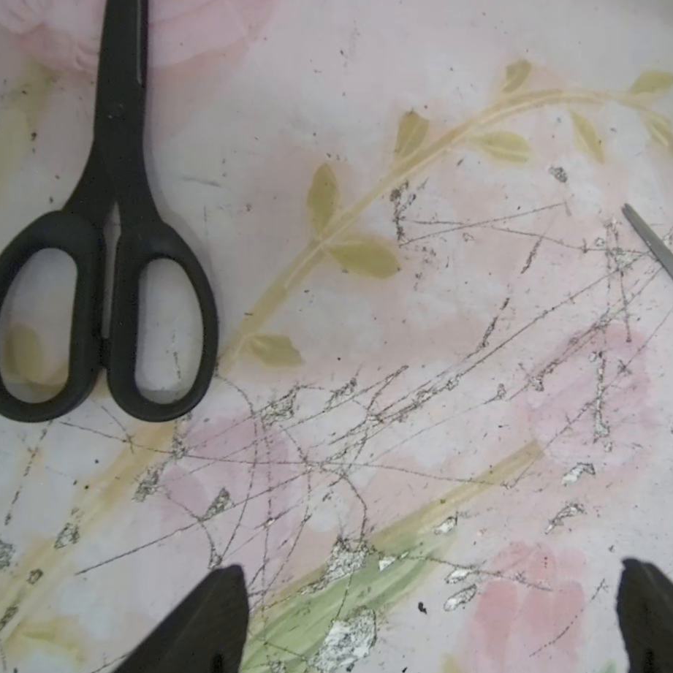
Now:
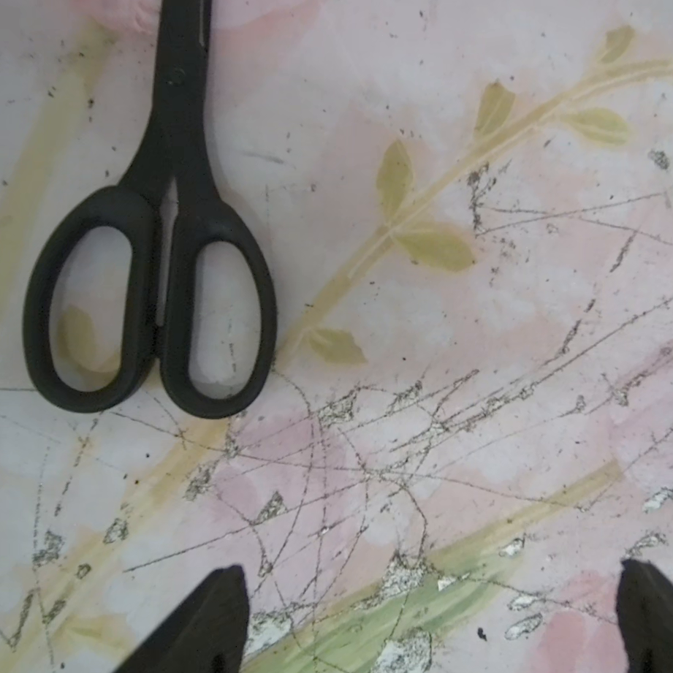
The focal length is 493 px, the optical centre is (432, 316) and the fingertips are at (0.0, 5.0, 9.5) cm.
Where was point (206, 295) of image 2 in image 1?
[150, 308]
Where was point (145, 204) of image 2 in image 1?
[89, 226]
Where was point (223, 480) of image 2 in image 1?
[171, 480]
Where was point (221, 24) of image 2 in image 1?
[156, 63]
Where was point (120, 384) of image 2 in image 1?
[68, 394]
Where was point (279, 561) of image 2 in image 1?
[228, 553]
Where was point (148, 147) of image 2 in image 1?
[91, 175]
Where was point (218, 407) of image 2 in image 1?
[165, 411]
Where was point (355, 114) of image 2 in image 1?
[285, 141]
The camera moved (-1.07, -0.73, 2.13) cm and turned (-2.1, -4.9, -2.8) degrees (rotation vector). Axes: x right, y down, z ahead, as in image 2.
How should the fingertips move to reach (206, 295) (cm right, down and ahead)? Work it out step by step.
Match in image 1: (150, 308)
Lens distortion: small
Without the rotation = (150, 308) rotated by (2.1, 4.9, 2.8) degrees = (204, 278)
Parallax in y = 278 − 295 = -17 px
Pixels from centre = 278 − 316 = -38 px
Depth = (focal length × move down − pixels from centre × move ahead) ÷ parallax = (493 × (-0.73) − (-38) × 2.13) ÷ (-17) = (-359.89 − (-80.94)) ÷ (-17) = -278.95 ÷ (-17) = 16.4 cm
Right of the camera = (x − centre x) × depth ÷ focal length = (206 − 432) × 16.4 ÷ 493 = -7.5 cm
Down from the camera = (y − centre y) × depth ÷ focal length = (295 − 316) × 16.4 ÷ 493 = -0.7 cm
Offset = (right, down, depth) − fingertips = (-7.5, -0.7, 16.4) − (0.0, 5.0, 9.5) = (-7.5, -5.7, 6.9) cm
Would the fingertips close on that exact spot? no
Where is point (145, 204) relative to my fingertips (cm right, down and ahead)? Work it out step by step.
Match in image 1: (89, 226)
Lens distortion: small
Without the rotation = (89, 226) rotated by (2.1, 4.9, 2.8) degrees = (151, 198)
Parallax in x = 151 − 145 = 6 px, too small to triangulate
Depth by eye ≈ 15.0 cm
Right of the camera ≈ -8.7 cm
Down from the camera ≈ -3.2 cm
Offset = (right, down, depth) − fingertips = (-8.7, -3.2, 15.0) − (0.0, 5.0, 9.5) = (-8.7, -8.2, 5.5) cm
Would the fingertips close on that exact spot? no
